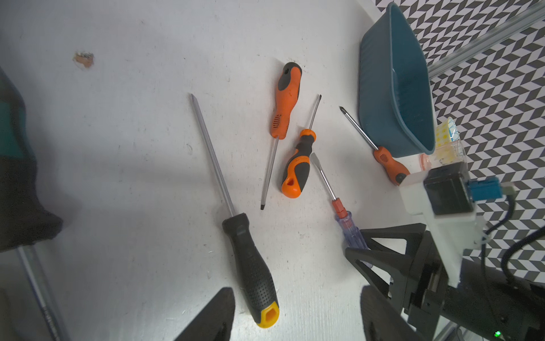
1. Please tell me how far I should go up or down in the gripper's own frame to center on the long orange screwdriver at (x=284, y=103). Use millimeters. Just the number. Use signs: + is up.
63
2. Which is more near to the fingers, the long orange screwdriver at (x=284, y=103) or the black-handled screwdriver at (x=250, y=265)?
black-handled screwdriver
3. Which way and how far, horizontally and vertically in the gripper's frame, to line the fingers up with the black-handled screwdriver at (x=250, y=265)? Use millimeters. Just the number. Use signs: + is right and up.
[-27, -37]
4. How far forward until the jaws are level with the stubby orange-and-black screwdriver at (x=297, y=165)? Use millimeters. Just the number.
117
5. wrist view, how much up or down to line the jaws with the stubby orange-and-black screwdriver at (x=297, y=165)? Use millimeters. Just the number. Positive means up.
11
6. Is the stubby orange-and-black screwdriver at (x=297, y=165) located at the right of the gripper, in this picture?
Yes
